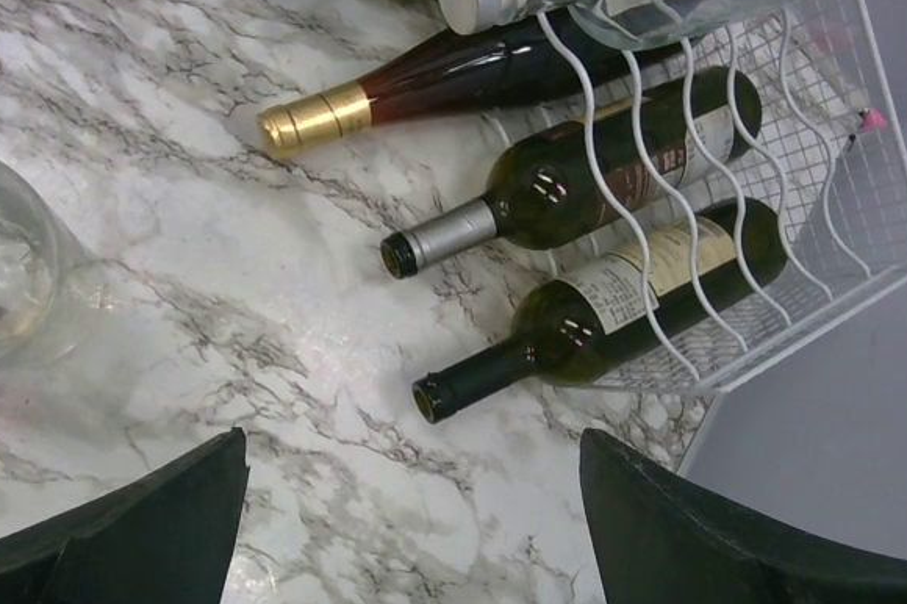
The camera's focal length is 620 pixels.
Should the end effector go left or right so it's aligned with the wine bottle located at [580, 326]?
I'd say right.
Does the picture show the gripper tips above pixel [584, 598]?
Yes.
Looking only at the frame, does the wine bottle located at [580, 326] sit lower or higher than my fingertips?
The wine bottle located at [580, 326] is higher in the frame.
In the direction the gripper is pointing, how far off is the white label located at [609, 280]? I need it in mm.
Approximately 212 millimetres.
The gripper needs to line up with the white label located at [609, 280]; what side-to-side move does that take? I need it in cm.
11.9 centimetres right, approximately.
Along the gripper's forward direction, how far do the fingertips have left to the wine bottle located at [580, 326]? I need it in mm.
About 185 millimetres along the axis.
